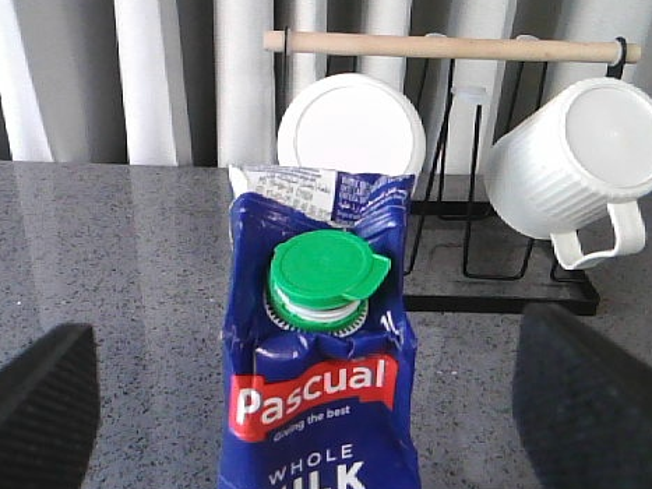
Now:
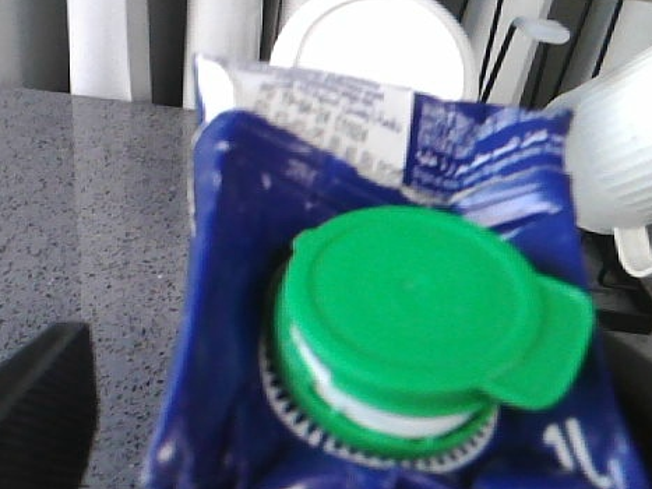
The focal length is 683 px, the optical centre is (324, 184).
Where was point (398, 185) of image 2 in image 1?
[328, 219]
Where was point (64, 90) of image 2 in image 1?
[124, 161]
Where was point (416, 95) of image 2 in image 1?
[338, 173]
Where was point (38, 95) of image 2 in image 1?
[105, 168]
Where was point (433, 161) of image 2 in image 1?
[348, 206]
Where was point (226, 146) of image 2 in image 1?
[244, 209]
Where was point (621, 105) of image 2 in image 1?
[534, 144]
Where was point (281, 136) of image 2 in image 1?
[269, 202]
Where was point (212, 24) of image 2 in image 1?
[236, 100]
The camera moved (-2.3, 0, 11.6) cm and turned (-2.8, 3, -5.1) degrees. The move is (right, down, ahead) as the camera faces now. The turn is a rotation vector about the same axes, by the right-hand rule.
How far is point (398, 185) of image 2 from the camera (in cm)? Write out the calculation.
In image 1: (328, 219)
Lens distortion: small
Corrected for the turn = (328, 219) rotated by (2.8, -3, 5.1) degrees = (291, 184)
Disparity in x = 291 - 398 = -107 px
Pixels from centre = 291 - 324 = -33 px
Depth = (focal length * move right - pixels from centre * move ahead) / disparity = (683 * (-2.3) - (-33) * 11.6) / (-107) = (-1570.9 - (-382.8)) / (-107) = -1188.1 / (-107) = 11.1 cm
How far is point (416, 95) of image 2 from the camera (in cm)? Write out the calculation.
In image 1: (338, 173)
Lens distortion: small
Corrected for the turn = (338, 173) rotated by (2.8, -3, 5.1) degrees = (305, 139)
Disparity in x = 305 - 416 = -111 px
Pixels from centre = 305 - 324 = -19 px
Depth = (focal length * move right - pixels from centre * move ahead) / disparity = (683 * (-2.3) - (-19) * 11.6) / (-111) = (-1570.9 - (-220.4)) / (-111) = -1350.5 / (-111) = 12.2 cm
